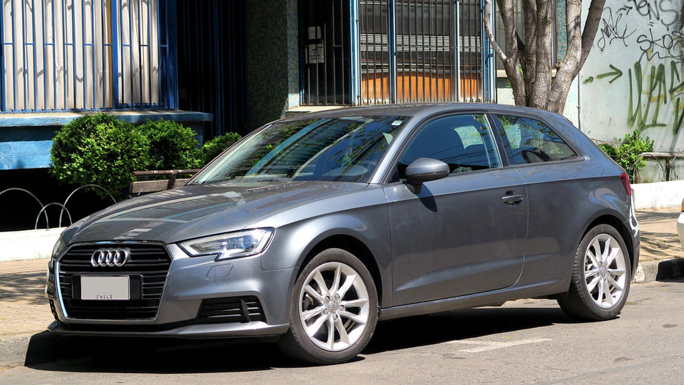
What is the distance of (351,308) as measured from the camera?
610 centimetres

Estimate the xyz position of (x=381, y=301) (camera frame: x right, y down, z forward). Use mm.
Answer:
(248, 676, 6211)

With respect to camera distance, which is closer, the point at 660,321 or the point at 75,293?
the point at 75,293

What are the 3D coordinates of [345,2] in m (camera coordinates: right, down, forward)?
(0.06, -3.01, 15.79)

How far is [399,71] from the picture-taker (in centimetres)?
1636

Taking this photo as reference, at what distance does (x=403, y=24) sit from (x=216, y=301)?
1125 centimetres

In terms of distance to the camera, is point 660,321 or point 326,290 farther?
point 660,321

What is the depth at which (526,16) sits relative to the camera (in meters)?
11.1

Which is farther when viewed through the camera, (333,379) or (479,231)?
(479,231)

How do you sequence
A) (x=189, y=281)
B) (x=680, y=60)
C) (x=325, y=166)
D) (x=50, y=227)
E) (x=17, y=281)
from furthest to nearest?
(x=680, y=60)
(x=50, y=227)
(x=17, y=281)
(x=325, y=166)
(x=189, y=281)

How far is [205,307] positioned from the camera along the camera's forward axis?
5.63 meters

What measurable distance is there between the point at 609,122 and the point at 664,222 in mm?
4603

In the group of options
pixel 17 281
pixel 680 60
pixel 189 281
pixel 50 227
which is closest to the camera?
pixel 189 281

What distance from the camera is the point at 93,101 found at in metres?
13.2

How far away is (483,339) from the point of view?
7008mm

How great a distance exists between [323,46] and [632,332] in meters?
9.81

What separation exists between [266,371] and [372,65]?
420 inches

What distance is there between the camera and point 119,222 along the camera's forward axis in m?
6.00

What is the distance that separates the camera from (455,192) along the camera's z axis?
6.61 m

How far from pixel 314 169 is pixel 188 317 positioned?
1.44 meters

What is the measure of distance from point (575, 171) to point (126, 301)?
139 inches

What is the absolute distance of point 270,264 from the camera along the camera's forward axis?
5.63 metres

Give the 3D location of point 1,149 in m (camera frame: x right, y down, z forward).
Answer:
(-4.20, -0.53, 12.33)
